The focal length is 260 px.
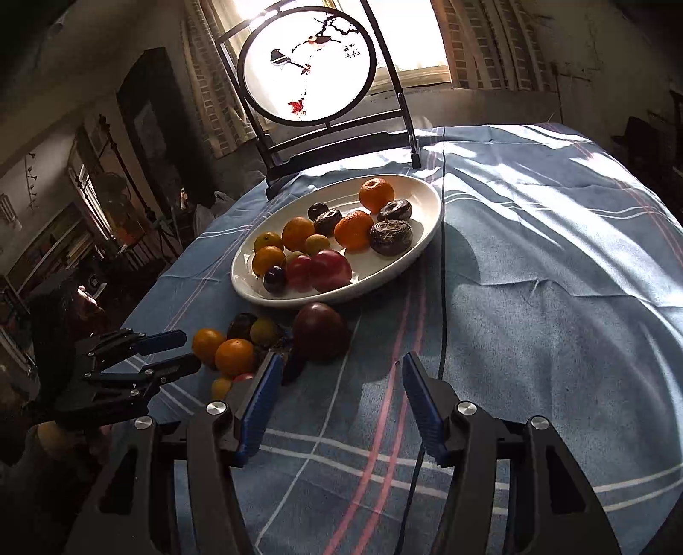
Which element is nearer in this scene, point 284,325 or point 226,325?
point 284,325

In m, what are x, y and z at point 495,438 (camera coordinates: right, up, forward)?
(0.045, -0.043, 0.059)

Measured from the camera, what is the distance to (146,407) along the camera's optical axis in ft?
0.441

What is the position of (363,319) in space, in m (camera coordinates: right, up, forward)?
(0.016, -0.023, 0.217)

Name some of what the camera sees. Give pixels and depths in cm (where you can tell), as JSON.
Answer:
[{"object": "purple fruit", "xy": [320, 335], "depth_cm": 18.2}, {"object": "thin black cable", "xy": [444, 306]}]

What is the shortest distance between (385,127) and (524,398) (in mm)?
1247

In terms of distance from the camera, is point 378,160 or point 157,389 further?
point 378,160

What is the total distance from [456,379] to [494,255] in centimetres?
12.8

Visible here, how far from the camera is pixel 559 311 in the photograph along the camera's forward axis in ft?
0.468

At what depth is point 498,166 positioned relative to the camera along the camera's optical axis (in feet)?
1.161

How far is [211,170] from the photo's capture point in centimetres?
145.7

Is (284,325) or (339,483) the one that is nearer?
(339,483)

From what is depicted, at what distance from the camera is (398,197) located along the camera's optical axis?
33.0cm

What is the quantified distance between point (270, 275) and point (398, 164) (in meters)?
0.388

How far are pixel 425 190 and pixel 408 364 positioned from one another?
0.238m

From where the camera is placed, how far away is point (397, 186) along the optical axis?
333 mm

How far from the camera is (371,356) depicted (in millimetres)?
187

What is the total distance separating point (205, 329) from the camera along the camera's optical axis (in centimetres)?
22.4
